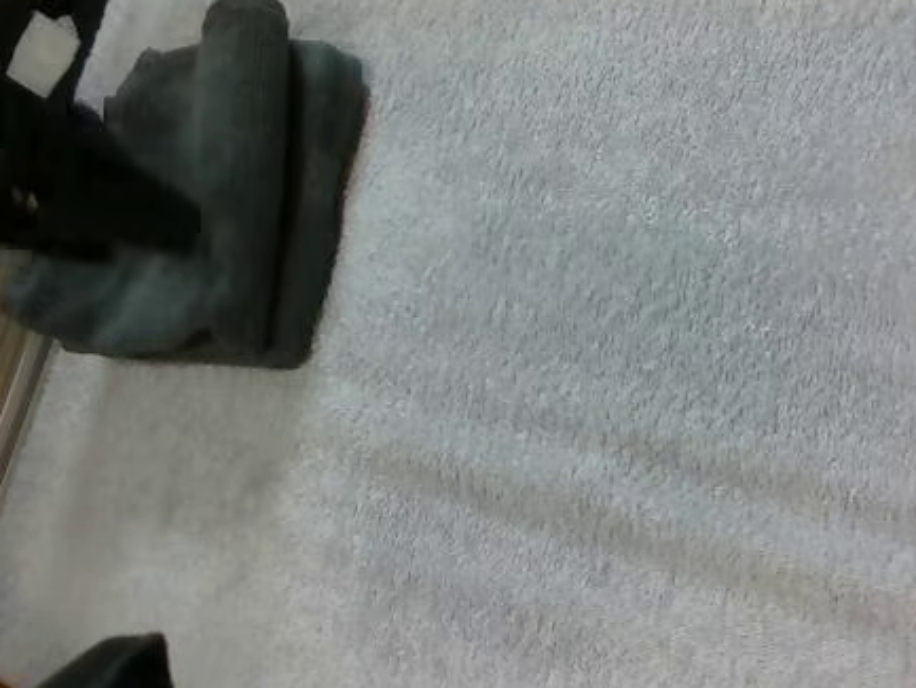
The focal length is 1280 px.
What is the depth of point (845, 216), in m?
0.427
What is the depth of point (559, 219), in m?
0.503
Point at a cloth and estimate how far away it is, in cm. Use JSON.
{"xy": [244, 117], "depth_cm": 57.6}
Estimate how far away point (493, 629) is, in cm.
46.5
